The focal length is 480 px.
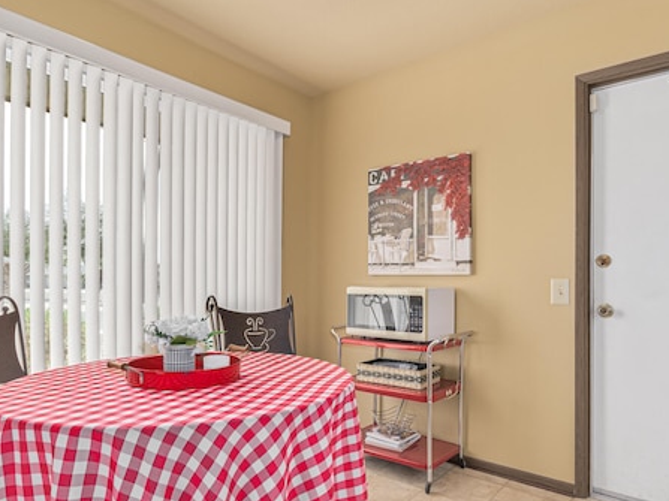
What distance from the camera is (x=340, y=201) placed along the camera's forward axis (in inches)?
136

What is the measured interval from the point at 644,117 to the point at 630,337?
3.49ft

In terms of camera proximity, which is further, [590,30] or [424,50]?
[424,50]

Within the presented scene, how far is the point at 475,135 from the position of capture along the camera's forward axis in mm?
2846

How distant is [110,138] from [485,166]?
2.02 meters

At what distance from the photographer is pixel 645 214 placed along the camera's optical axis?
7.60ft

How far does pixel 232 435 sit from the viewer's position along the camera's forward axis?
1.06 meters

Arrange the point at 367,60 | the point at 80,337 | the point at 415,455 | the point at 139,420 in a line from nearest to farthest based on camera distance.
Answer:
the point at 139,420 < the point at 80,337 < the point at 415,455 < the point at 367,60

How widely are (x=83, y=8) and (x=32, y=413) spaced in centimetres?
201

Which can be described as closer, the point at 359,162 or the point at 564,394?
the point at 564,394

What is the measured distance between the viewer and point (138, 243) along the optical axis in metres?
2.43

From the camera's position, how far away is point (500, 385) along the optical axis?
2684mm

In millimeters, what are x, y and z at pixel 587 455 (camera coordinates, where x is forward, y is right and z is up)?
(2390, 1272, -1033)

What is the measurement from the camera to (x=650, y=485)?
226 centimetres

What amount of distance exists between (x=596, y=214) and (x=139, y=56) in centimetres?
248

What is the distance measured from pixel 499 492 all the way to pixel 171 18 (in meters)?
3.04

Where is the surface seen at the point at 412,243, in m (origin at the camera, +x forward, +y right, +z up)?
(3.04, 0.49, 0.04)

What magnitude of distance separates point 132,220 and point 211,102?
877 mm

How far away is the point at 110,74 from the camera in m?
2.38

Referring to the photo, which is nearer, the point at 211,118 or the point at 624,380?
the point at 624,380

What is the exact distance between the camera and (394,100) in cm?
322

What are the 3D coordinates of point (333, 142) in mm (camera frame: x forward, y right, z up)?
(3536, -12, 781)

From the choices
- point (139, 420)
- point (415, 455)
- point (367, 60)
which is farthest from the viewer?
point (367, 60)
